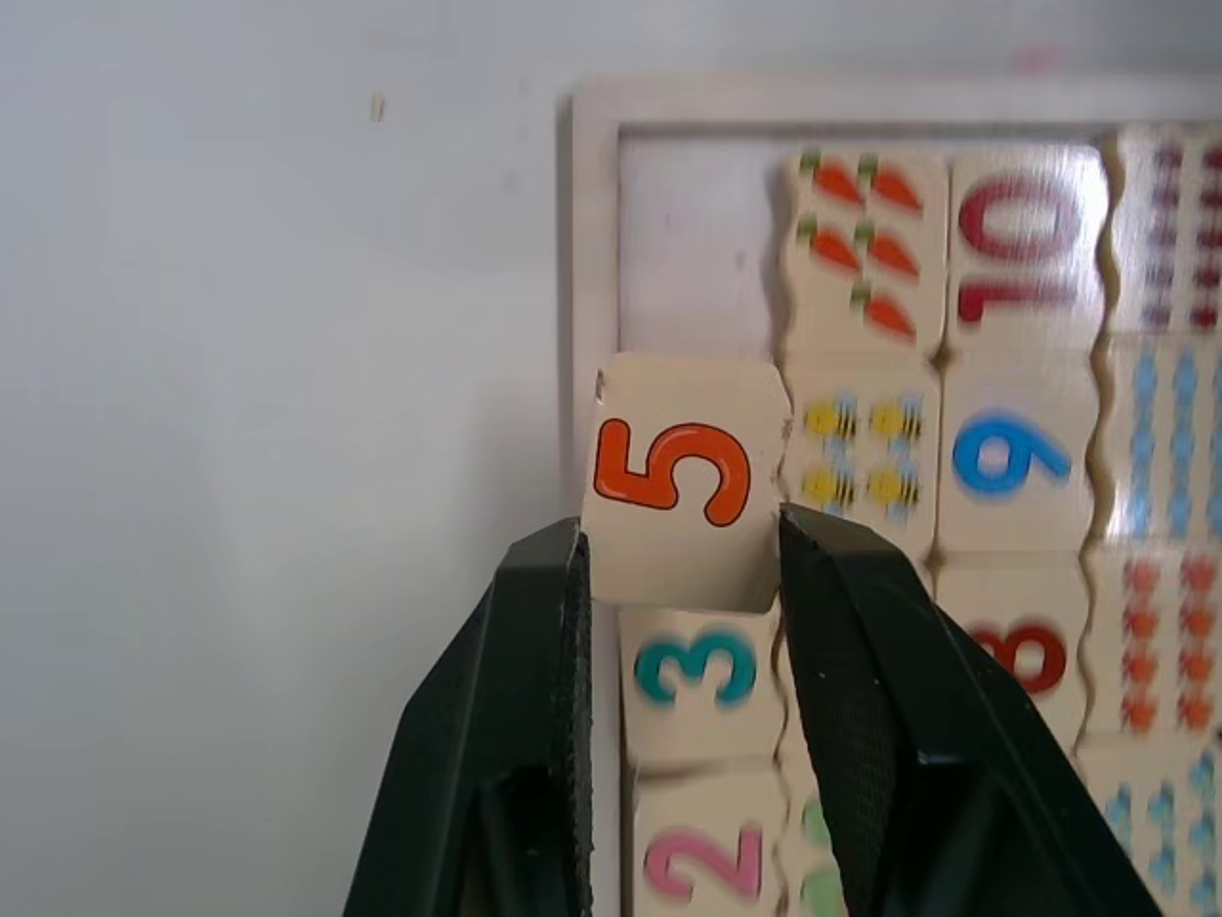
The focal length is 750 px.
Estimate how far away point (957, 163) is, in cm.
13.0
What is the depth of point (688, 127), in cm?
13.1
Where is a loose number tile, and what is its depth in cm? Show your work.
Pixel: (680, 478)
Edges: (674, 607), (694, 355)
Size in the image = sqrt((694 - 674)**2 + (607 - 355)**2) = 253 px
Actual size ~ 3.3 cm
Depth = focal length * actual size / size in the image = 750 * 3.3 / 253 = 9.8 cm
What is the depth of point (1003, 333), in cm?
13.0
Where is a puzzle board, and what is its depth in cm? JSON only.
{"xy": [583, 228], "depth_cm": 13.2}
